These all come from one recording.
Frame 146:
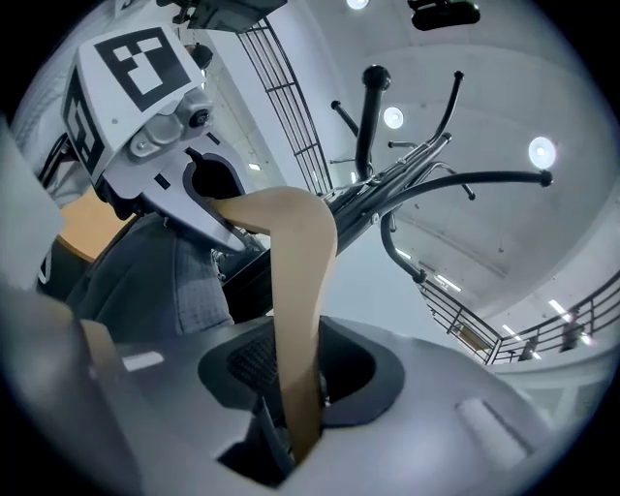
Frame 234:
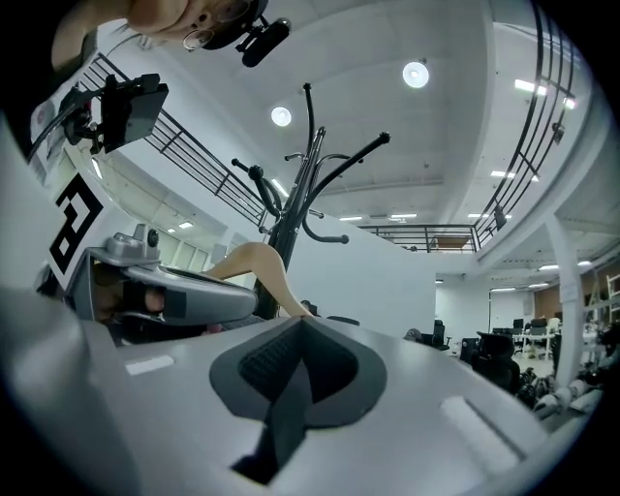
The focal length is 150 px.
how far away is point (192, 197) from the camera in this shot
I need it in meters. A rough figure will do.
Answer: 2.5
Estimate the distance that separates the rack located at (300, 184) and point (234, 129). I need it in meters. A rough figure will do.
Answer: 4.7
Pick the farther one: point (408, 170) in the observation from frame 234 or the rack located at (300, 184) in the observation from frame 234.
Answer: point (408, 170) in the observation from frame 234
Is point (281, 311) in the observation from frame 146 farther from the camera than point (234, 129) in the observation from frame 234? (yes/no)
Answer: no
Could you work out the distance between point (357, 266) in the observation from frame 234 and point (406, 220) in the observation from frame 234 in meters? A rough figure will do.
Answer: 5.3
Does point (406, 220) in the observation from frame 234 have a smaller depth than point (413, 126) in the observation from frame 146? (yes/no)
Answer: no
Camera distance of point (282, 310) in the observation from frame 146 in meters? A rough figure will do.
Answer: 0.1
